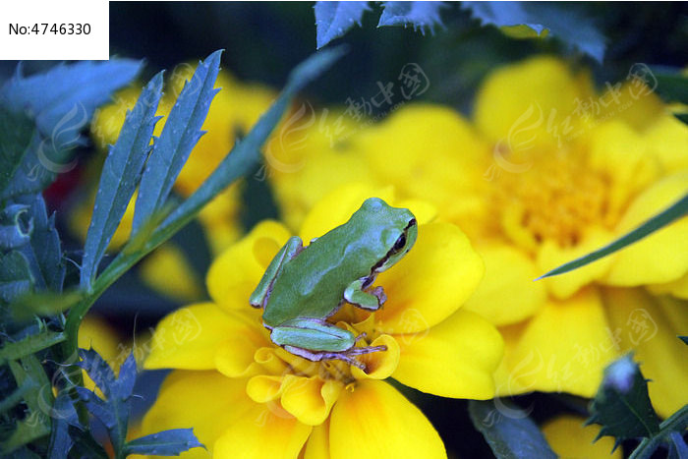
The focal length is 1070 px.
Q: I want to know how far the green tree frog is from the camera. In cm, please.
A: Approximately 18 cm.
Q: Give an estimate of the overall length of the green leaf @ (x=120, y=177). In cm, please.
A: Approximately 3 cm.
